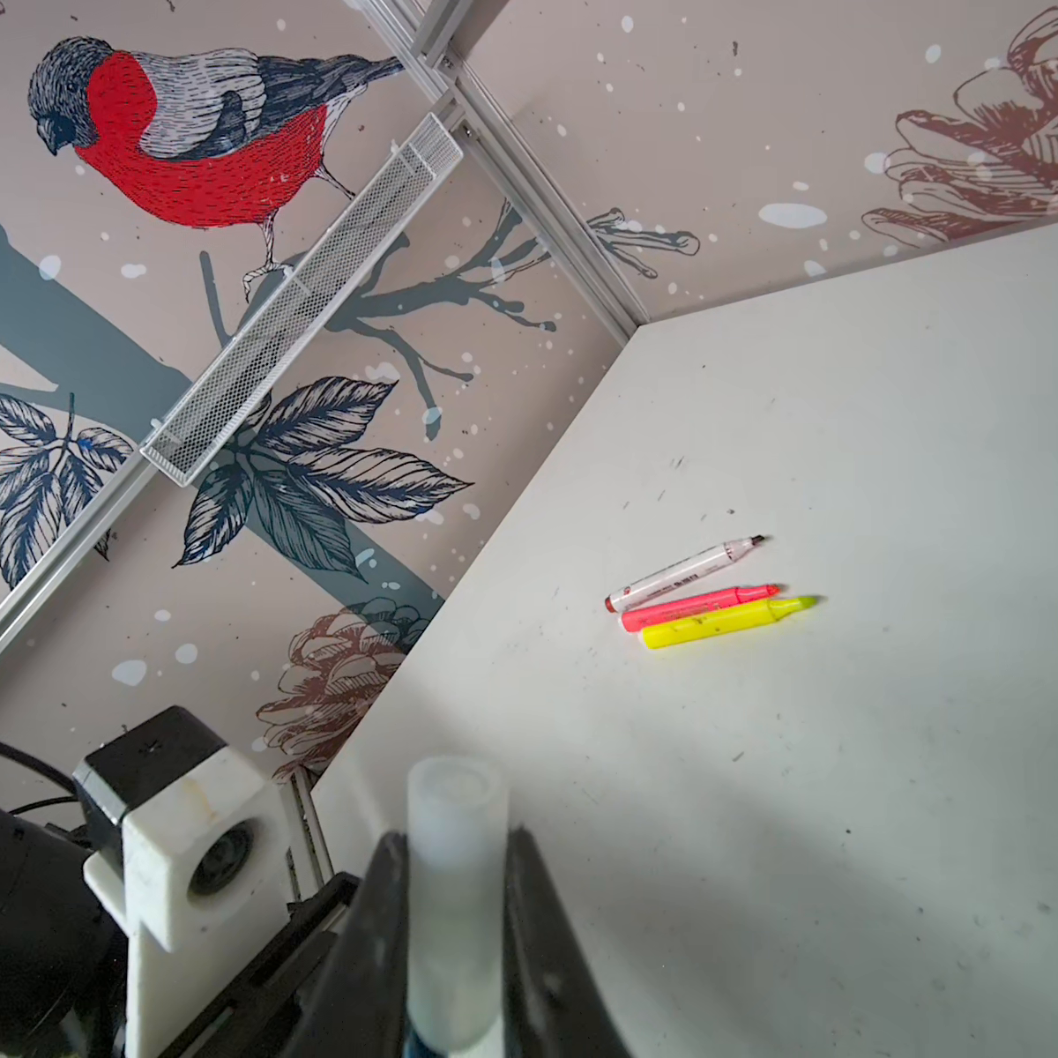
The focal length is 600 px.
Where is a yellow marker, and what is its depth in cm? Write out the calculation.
Location: (768, 611)
Opposite edges: (643, 640), (815, 600)
Size in the image = √((815 − 643)² + (640 − 600)²) = 177 px
Real size ≈ 11.5 cm
Depth = focal length × real size ÷ size in the image = 600 × 11.5 ÷ 177 = 39.0 cm
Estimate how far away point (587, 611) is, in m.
0.532
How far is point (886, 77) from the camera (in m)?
0.457
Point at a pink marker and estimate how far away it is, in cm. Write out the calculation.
Location: (656, 614)
Opposite edges: (622, 624), (774, 584)
Size in the image = √((774 − 622)² + (624 − 584)²) = 157 px
Real size ≈ 11.2 cm
Depth = focal length × real size ÷ size in the image = 600 × 11.2 ÷ 157 = 42.8 cm
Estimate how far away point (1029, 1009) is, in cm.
21.6
